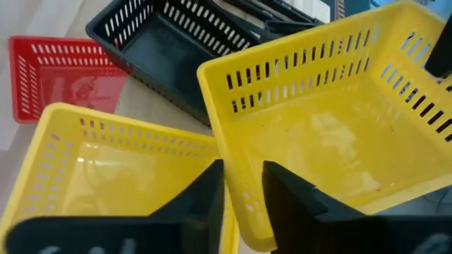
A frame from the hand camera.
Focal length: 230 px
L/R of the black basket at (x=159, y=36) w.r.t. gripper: Left.
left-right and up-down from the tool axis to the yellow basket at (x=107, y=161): Left 0.115 m, then down 0.044 m.
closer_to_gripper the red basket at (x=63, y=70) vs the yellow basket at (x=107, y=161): The yellow basket.
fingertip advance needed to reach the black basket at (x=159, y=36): 0.181 m.
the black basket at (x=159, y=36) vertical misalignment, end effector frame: Up 0.062 m.
